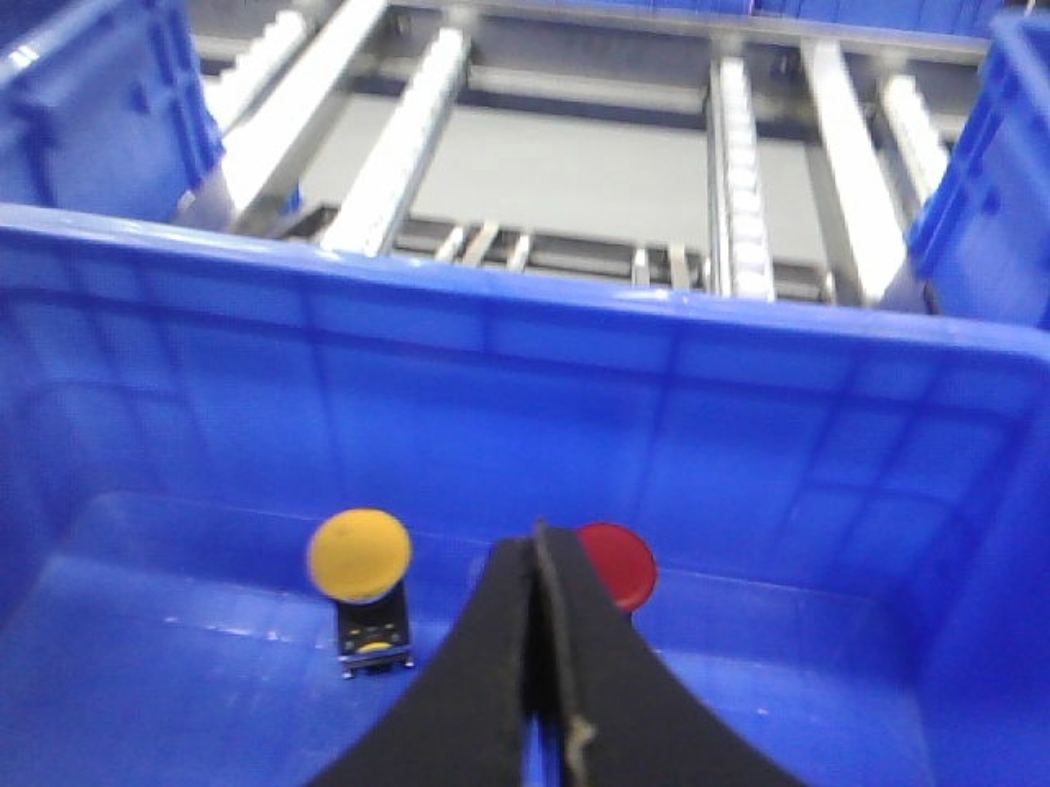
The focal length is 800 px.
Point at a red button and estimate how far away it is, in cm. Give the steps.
Pixel: (625, 561)
Edges: (602, 521), (645, 599)
Apparent size = √((645 − 602)² + (599 − 521)²) = 89 px
Physical size ≈ 3.3 cm
Depth = focal length × physical size / apparent size = 800 × 3.3 / 89 = 29.7 cm
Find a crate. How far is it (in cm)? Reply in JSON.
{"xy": [107, 127], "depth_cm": 46.2}
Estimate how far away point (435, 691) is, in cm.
7.6
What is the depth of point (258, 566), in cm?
37.2
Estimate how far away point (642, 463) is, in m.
0.328
